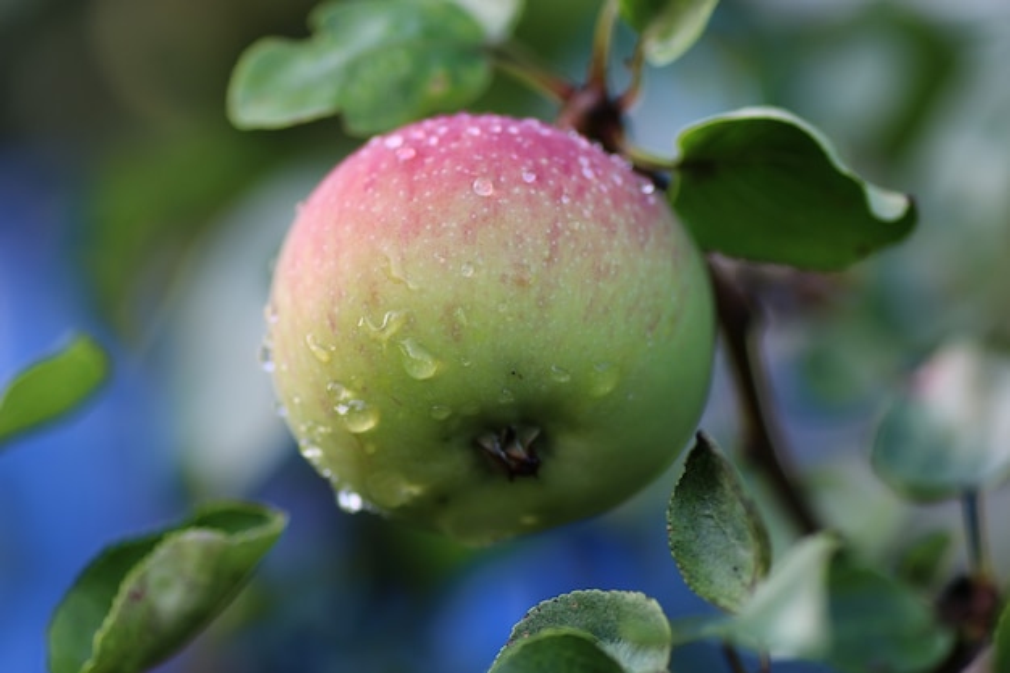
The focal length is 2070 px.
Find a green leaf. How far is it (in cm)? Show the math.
Location: (781, 192)
Edge pixels: (681, 160), (904, 234)
Size in pixels = sqrt((904 - 681)**2 + (234 - 160)**2) = 235 px
True size ~ 3.7 cm
Distance = focal length * true size / size in pixels = 2070 * 3.7 / 235 = 32.6 cm
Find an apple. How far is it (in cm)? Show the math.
Location: (489, 328)
Edge pixels: (270, 299), (709, 360)
Size in pixels = sqrt((709 - 270)**2 + (360 - 299)**2) = 443 px
True size ~ 6.4 cm
Distance = focal length * true size / size in pixels = 2070 * 6.4 / 443 = 29.9 cm
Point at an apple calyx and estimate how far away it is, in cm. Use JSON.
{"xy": [512, 449], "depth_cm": 30.4}
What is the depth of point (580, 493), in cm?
31.2
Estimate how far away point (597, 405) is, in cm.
29.9
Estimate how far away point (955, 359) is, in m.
0.403
